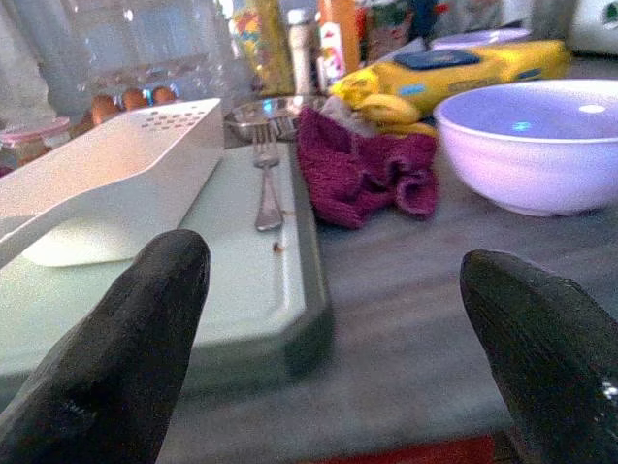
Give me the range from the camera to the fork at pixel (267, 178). 27.9 cm.
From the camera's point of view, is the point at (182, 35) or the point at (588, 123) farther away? The point at (182, 35).
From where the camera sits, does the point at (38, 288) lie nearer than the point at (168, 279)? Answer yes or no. No.
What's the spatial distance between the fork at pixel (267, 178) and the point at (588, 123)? 22.0 cm.
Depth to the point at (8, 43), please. 62.5 cm.
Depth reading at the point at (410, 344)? 16.5 cm.
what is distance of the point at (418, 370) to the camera 15.4 cm.
